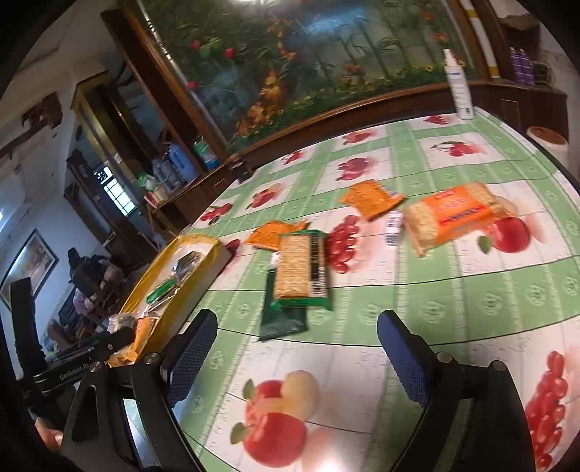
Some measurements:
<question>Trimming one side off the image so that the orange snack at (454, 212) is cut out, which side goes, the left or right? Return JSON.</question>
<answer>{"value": "right"}</answer>
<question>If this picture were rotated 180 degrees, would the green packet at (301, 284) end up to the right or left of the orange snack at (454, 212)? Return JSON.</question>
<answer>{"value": "right"}</answer>
